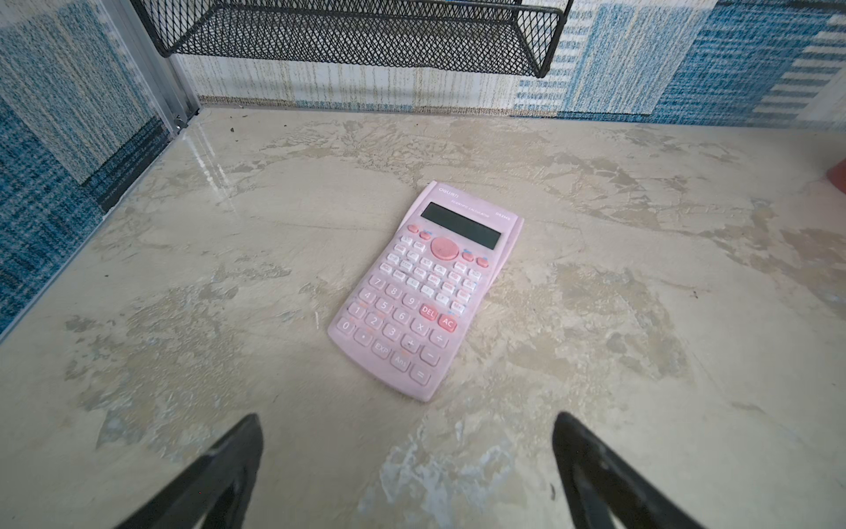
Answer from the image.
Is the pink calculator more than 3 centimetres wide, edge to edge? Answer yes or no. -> Yes
